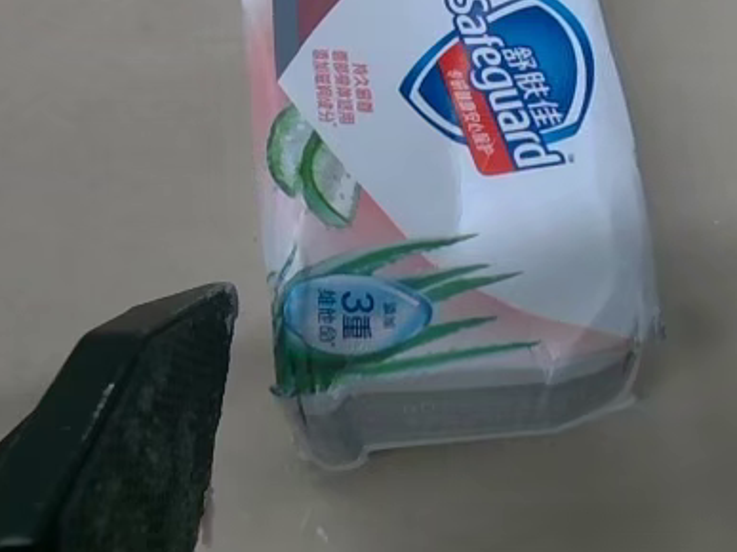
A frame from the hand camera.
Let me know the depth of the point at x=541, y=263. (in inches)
~4.0 inches.
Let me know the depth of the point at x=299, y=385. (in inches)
~3.9 inches.
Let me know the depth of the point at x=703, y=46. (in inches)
~5.8 inches.
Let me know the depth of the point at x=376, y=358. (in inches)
~3.9 inches.
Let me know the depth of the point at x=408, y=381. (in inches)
~3.9 inches.
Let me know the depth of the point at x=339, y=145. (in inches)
~4.3 inches.
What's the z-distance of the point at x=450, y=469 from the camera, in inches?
~4.7 inches.
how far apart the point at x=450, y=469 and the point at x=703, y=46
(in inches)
~4.0 inches.
